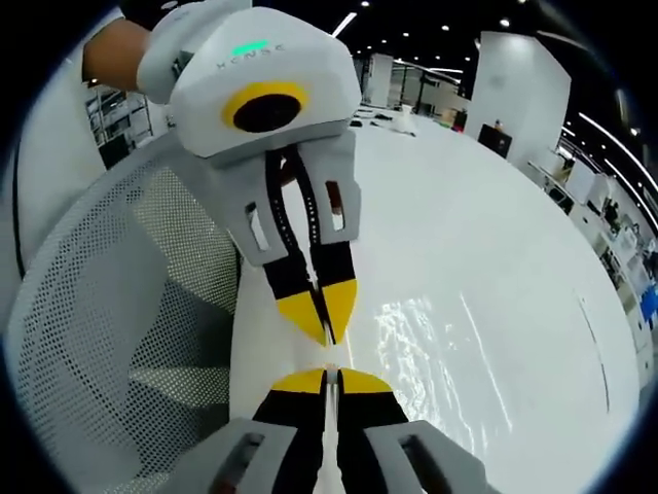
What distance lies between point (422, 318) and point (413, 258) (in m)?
0.080

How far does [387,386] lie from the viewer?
85 mm

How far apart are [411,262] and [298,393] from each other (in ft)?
0.679

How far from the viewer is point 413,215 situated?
309mm

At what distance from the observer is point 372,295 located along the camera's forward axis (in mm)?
211

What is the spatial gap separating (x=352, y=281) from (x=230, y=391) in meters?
0.131

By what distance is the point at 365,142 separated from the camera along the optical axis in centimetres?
53.5

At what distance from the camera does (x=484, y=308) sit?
0.671ft

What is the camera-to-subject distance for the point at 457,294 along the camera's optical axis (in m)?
0.216

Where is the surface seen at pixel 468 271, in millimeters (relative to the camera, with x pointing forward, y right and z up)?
(241, 180, -10)

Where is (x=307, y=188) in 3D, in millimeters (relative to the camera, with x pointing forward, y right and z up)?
(113, -12, 40)

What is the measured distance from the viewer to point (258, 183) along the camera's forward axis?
10.5 cm

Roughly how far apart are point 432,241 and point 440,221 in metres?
0.059

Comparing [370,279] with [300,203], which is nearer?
[370,279]

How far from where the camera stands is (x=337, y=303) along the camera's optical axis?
13.8cm

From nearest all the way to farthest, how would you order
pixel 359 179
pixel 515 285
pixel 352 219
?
pixel 352 219
pixel 515 285
pixel 359 179

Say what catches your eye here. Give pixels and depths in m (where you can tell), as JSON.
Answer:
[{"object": "mesh chair", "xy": [113, 310]}, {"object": "bag", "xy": [422, 345], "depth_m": 0.177}]

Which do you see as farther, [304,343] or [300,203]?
[300,203]
